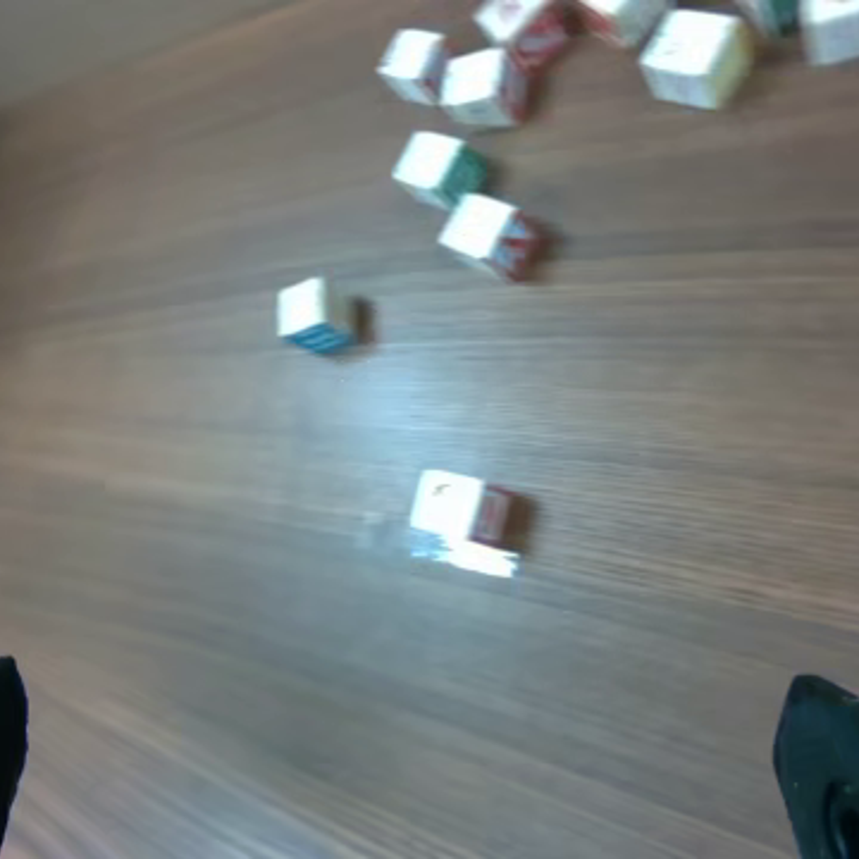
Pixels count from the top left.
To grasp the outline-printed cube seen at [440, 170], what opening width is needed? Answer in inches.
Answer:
1.8 in
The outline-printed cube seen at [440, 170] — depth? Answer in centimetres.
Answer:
41.3 cm
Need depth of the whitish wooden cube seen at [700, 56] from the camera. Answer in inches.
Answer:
13.5 in
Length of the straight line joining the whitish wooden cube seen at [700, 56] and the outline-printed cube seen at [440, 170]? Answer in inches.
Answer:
5.3 in
